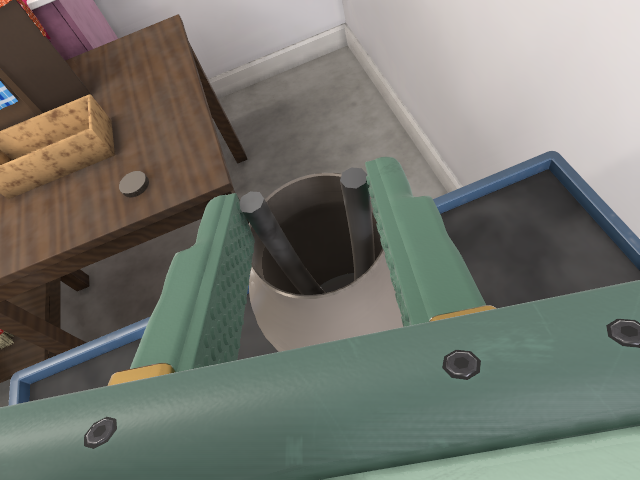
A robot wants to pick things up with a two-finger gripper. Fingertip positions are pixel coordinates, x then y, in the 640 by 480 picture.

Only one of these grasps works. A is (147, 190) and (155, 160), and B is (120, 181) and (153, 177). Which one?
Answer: B

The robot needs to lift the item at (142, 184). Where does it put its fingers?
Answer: [[118, 197], [151, 173]]

